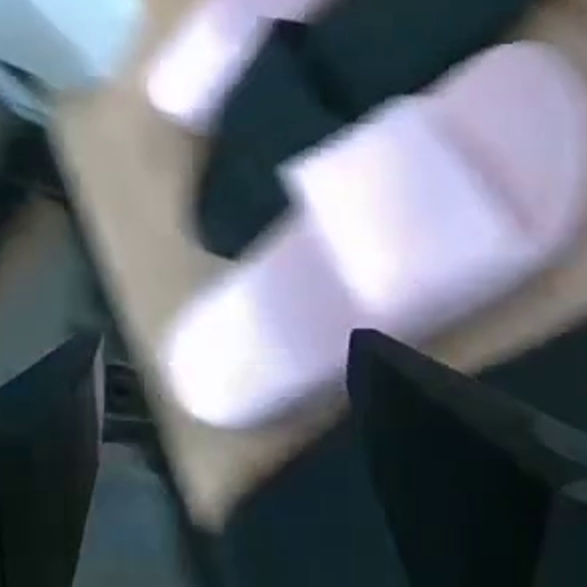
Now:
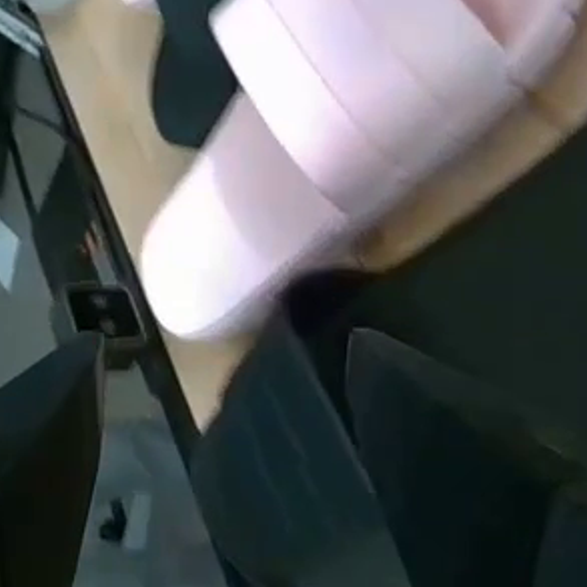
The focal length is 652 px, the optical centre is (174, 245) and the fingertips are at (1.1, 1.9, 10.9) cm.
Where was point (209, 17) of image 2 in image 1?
[278, 165]
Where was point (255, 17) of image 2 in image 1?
[331, 179]
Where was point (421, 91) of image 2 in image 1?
[462, 260]
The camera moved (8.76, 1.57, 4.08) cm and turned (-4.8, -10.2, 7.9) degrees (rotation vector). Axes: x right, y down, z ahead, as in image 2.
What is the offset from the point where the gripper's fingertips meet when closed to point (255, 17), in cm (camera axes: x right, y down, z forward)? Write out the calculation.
Match in image 1: (331, 179)
Lens distortion: small
With the camera's turn undone = (331, 179) rotated by (4.8, 10.2, -7.9) degrees = (448, 86)
Parallax in x = 448 - 255 = 193 px
Pixels from centre = 448 - 174 = 274 px
Depth = (focal length × move right - pixels from centre × move ahead) / parallax = (652 × 8.76 - 274 × 4.08) / 193 = (5711.52 - 1117.92) / 193 = 4593.6 / 193 = 23.8 cm
Right of the camera = (x - centre x) × depth / focal length = (255 - 174) × 23.8 / 652 = 3.0 cm
Down from the camera = (y - centre y) × depth / focal length = (17 - 245) × 23.8 / 652 = -8.3 cm
From the fingertips = (right, down, depth) - fingertips = (3.0, -8.3, 23.8) - (1.1, 1.9, 10.9) = (1.9, -10.2, 12.9) cm
Would the fingertips close on that exact spot? no
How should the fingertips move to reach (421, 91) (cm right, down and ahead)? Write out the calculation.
Match in image 1: (462, 260)
Lens distortion: small
With the camera's turn undone = (462, 260) rotated by (4.8, 10.2, -7.9) degrees = (611, 151)
Parallax in x = 611 - 421 = 190 px
Pixels from centre = 611 - 174 = 437 px
Depth = (focal length × move right - pixels from centre × move ahead) / parallax = (652 × 8.76 - 437 × 4.08) / 190 = (5711.52 - 1782.96) / 190 = 3928.56 / 190 = 20.7 cm
Right of the camera = (x - centre x) × depth / focal length = (421 - 174) × 20.7 / 652 = 7.8 cm
Down from the camera = (y - centre y) × depth / focal length = (91 - 245) × 20.7 / 652 = -4.9 cm
From the fingertips = (right, down, depth) - fingertips = (7.8, -4.9, 20.7) - (1.1, 1.9, 10.9) = (6.7, -6.8, 9.8) cm
Would the fingertips close on that exact spot? no
